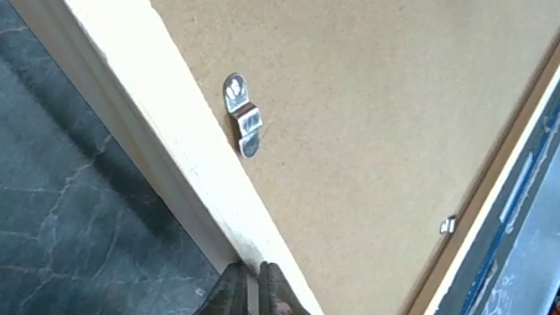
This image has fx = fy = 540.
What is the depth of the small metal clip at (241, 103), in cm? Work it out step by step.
Physical span ≈ 2.4 cm
Opposite edges: (232, 73), (256, 153)
Span in pixels = sqrt((256 - 232)^2 + (153 - 73)^2) = 84 px
Distance = focal length * physical span / span in pixels = 540 * 2.4 / 84 = 15.4 cm
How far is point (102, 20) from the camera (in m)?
0.092
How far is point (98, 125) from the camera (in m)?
0.120
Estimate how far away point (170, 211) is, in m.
0.146
